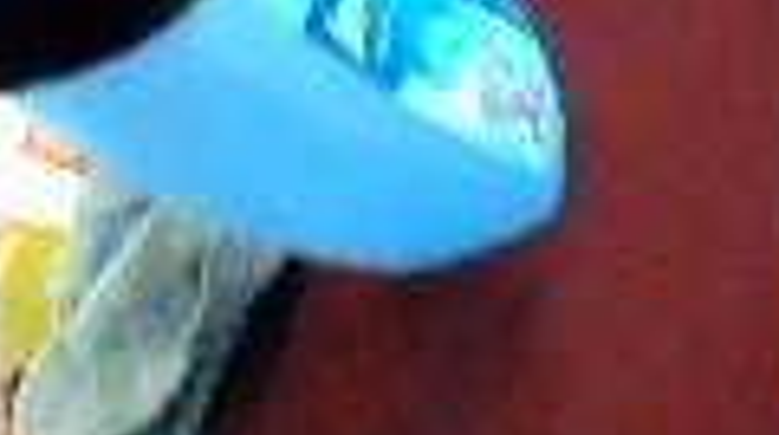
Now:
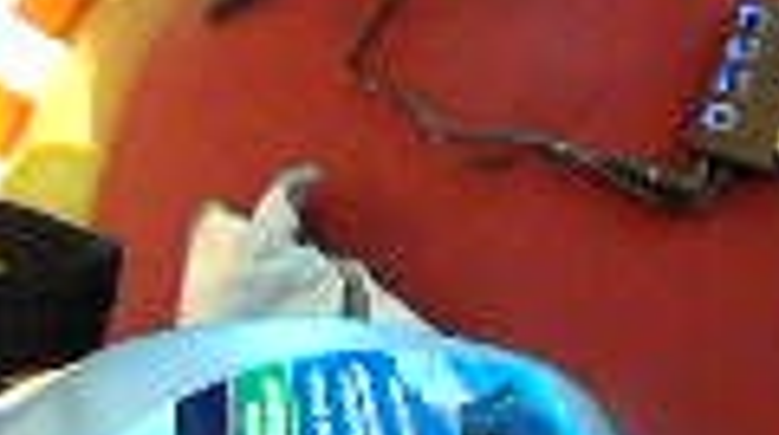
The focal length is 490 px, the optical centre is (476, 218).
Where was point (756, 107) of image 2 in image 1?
out of view
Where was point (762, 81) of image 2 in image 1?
out of view
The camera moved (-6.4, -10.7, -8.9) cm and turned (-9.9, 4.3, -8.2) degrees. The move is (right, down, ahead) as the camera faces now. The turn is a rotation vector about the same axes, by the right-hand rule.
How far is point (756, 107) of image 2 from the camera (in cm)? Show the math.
Same point in image 1: out of view, so can't triangulate
Estimated depth ≈ 18.8 cm
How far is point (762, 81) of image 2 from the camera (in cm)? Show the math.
Same point in image 1: out of view, so can't triangulate
Estimated depth ≈ 18.9 cm
